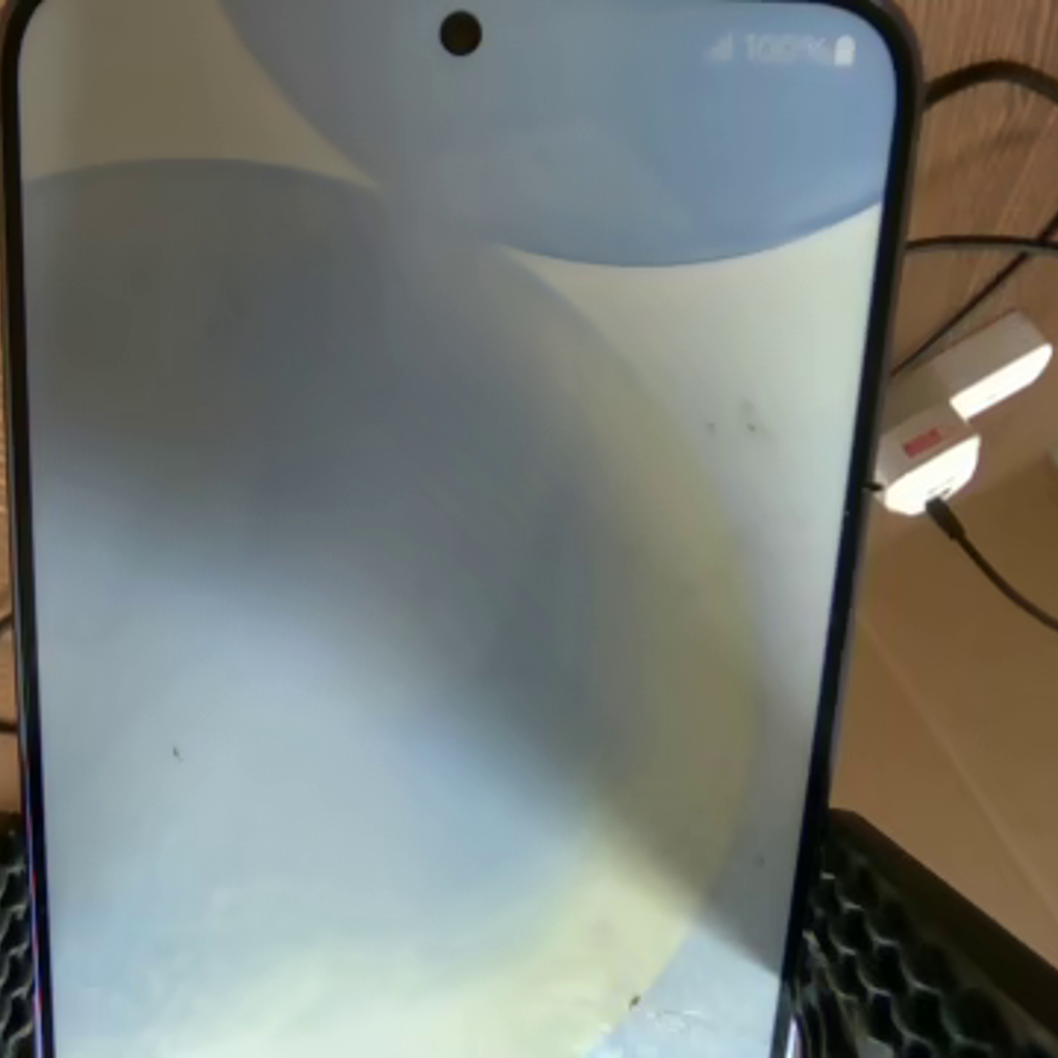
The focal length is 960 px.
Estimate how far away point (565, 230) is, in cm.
7.5
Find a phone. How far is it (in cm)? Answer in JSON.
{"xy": [448, 254], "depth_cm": 7.5}
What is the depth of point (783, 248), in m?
0.07
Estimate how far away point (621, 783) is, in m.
0.09
